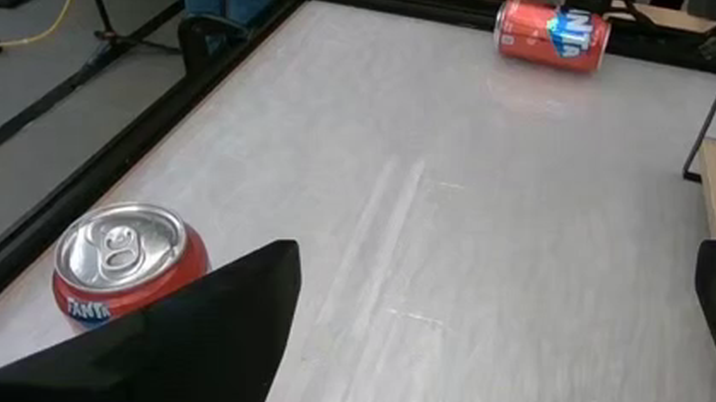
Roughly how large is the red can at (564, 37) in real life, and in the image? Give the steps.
Actual span ≈ 12.1 cm
Edges: (497, 25), (606, 45)
Span in pixels = sqrt((606 - 497)^2 + (45 - 25)^2) = 111 px
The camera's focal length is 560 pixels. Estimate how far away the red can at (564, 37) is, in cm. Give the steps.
Depth = focal length * actual span / span in pixels = 560 * 12.1 / 111 = 61.0 cm
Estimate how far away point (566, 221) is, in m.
0.457
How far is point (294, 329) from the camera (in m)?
0.362
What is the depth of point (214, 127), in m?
0.508
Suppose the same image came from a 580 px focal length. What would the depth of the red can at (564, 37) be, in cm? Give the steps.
Depth = focal length * actual span / span in pixels = 580 * 12.1 / 111 = 63.2 cm
